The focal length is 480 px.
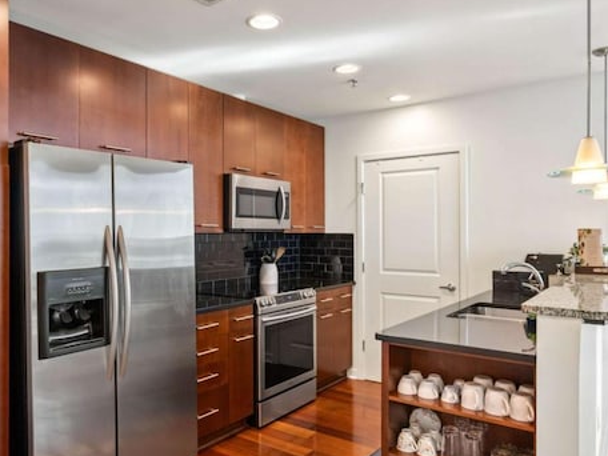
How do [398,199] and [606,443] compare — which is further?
[398,199]

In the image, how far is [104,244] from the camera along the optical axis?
7.08ft

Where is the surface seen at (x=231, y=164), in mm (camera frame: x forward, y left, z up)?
(3471, 533, 460)

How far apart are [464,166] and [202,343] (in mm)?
2472

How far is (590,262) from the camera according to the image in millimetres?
2947

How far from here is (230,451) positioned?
9.70 ft

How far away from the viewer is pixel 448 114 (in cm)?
402

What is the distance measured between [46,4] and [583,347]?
2701 mm

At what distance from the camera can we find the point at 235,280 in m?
3.96

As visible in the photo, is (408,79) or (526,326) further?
(408,79)

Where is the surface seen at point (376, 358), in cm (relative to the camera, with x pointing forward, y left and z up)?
(439, -65, -117)

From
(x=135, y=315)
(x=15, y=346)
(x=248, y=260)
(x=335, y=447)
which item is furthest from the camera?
(x=248, y=260)

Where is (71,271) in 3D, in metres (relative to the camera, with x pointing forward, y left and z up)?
(2.03, 1.01, -0.19)

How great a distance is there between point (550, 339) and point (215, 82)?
2.70 meters

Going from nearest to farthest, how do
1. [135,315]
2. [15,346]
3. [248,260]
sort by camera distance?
[15,346]
[135,315]
[248,260]

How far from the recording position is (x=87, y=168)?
6.89ft

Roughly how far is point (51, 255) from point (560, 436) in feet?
6.98

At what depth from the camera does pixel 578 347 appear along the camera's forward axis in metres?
1.81

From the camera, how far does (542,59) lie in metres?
3.13

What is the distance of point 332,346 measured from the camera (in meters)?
4.18

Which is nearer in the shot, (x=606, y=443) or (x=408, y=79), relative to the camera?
(x=606, y=443)

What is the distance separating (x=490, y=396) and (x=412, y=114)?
2700 millimetres

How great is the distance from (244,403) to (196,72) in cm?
226
